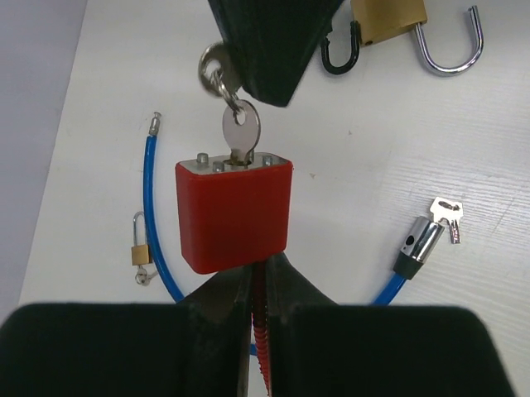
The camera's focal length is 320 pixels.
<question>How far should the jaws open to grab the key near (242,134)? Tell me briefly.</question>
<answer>Looks like 1.1 cm.</answer>
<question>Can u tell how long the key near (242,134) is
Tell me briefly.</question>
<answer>Somewhere around 1.8 cm.</answer>
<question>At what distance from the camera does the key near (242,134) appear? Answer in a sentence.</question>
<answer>Its depth is about 9.2 cm.</answer>
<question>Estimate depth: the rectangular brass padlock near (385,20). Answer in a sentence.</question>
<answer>The rectangular brass padlock near (385,20) sits about 32.8 cm away.</answer>
